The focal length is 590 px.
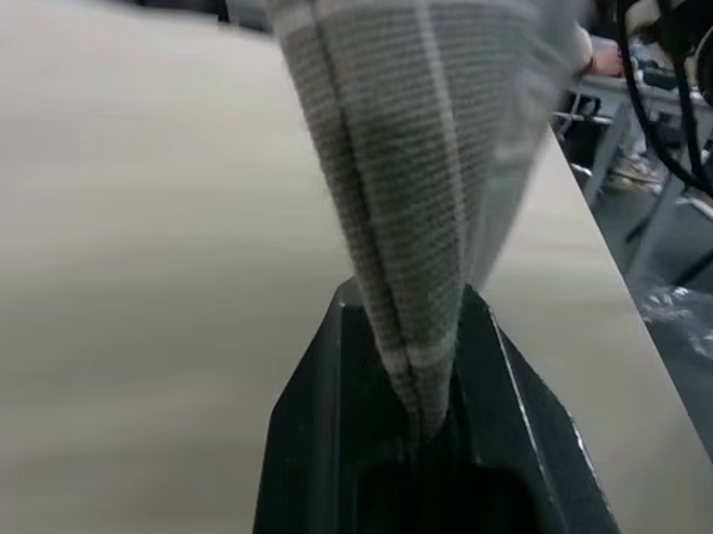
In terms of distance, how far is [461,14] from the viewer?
0.188ft

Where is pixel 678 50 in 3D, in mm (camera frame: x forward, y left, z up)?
(270, -152, 103)

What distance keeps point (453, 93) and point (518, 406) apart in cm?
3.4

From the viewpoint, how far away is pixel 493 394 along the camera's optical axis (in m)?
0.063

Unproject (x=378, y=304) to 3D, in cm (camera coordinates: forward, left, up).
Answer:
(6.0, -0.2, -0.4)

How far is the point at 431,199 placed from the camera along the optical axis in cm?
5.8

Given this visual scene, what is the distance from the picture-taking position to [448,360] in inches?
2.44

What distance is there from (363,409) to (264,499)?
0.013m

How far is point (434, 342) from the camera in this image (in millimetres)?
60

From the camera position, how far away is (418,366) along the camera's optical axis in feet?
0.198

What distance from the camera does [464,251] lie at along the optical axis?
61 millimetres

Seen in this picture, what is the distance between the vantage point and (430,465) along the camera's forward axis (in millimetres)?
62

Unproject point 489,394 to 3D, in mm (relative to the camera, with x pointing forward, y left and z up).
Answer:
(63, -14, -14)

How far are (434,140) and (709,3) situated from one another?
27.4cm

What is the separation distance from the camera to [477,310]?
7.6 cm

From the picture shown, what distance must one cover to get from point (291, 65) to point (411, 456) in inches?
1.63
